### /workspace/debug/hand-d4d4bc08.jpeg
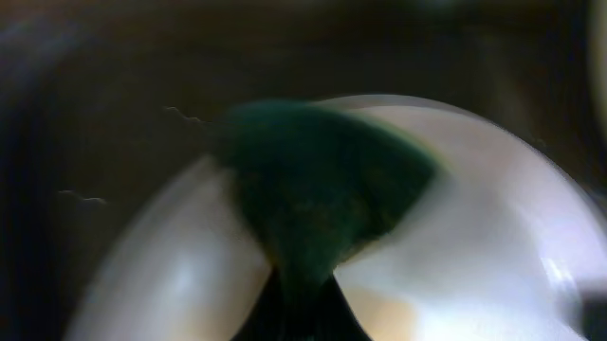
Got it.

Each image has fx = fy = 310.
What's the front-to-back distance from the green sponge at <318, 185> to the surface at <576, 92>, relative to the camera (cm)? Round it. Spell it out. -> Four centimetres.
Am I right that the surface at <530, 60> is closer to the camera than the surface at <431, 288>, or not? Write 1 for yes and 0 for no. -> 0
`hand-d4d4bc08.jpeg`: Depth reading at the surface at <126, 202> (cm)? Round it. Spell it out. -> Ten centimetres.
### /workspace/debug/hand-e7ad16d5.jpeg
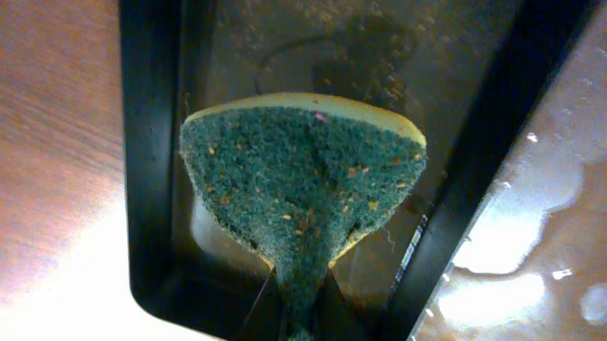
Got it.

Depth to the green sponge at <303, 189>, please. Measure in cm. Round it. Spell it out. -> Seven centimetres.
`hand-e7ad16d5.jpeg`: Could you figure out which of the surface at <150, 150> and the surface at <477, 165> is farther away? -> The surface at <150, 150>.
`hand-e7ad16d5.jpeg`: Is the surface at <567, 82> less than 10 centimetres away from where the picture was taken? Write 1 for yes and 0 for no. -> 0
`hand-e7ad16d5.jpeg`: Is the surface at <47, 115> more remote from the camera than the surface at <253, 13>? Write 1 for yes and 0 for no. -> 1
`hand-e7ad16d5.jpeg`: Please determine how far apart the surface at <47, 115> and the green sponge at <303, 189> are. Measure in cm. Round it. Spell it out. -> Twenty-four centimetres.
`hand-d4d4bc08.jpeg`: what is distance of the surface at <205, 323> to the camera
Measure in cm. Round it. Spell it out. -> Ten centimetres.
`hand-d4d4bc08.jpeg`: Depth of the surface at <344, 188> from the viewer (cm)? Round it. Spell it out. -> Eleven centimetres.
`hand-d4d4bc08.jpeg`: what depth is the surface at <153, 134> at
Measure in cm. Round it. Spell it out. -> Ten centimetres.
